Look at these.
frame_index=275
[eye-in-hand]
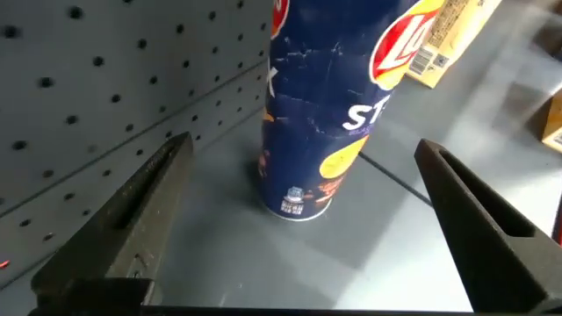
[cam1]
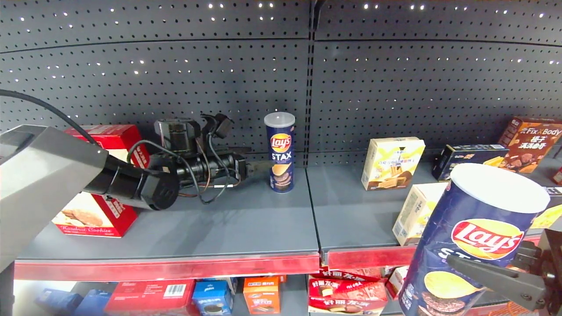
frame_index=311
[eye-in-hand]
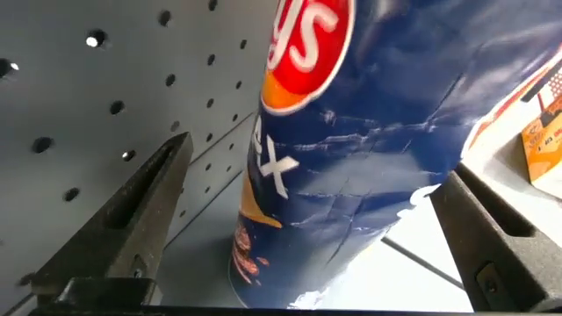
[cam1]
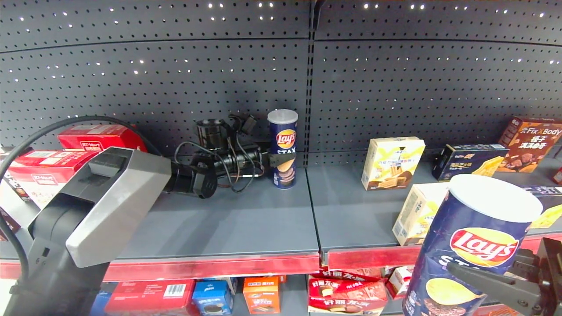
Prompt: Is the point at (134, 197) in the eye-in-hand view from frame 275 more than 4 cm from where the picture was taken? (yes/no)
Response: yes

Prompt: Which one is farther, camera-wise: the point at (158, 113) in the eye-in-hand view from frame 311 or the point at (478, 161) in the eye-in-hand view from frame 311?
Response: the point at (478, 161) in the eye-in-hand view from frame 311

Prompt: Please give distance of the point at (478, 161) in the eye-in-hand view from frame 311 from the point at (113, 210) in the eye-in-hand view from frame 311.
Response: 32.1 cm

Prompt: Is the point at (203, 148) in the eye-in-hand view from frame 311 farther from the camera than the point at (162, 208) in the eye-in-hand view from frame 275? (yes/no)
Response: yes

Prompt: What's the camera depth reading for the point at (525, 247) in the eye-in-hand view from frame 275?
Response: 7.5 cm

